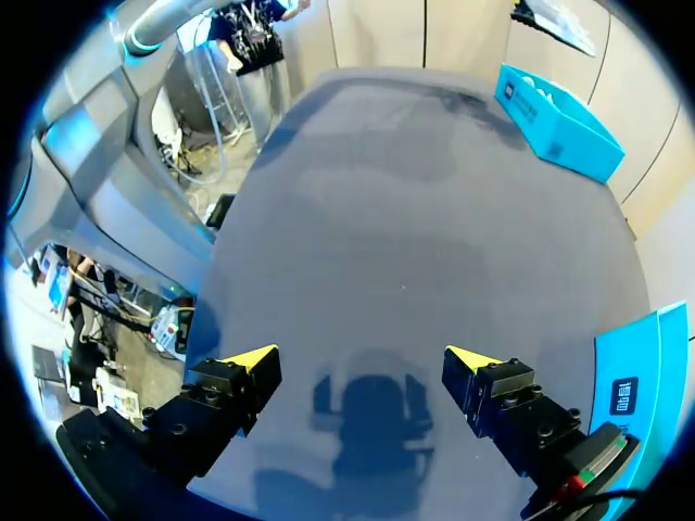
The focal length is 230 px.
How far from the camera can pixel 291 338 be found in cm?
26.2

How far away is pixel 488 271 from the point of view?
276 mm

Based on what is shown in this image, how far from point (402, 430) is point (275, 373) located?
0.192m

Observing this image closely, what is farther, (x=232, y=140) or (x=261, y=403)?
(x=232, y=140)

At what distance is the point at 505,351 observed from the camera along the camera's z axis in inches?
9.09

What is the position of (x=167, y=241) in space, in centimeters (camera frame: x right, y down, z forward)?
(-53.1, -7.0, 45.4)

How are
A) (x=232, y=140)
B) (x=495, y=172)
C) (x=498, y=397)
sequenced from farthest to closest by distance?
(x=232, y=140) > (x=495, y=172) > (x=498, y=397)

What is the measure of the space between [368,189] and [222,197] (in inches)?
37.53

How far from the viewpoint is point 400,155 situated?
38.1 centimetres

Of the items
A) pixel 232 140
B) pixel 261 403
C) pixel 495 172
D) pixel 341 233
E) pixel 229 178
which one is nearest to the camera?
pixel 261 403

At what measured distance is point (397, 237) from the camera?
30.8cm

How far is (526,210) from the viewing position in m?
0.314

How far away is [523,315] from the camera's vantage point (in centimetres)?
24.6

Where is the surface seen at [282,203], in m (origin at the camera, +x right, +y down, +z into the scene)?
(-0.132, -0.106, 0.353)

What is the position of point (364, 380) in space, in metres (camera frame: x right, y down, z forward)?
(0.002, 0.128, 0.236)

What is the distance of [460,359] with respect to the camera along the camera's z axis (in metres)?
0.085

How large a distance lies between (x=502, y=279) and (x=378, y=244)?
179 millimetres

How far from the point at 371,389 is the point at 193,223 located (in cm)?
68.7

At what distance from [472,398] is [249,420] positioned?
0.091 m

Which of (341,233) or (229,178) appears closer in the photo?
(341,233)

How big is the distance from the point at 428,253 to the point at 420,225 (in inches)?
1.80

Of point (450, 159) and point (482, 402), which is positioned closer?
point (482, 402)

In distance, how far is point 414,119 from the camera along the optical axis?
43.6 cm
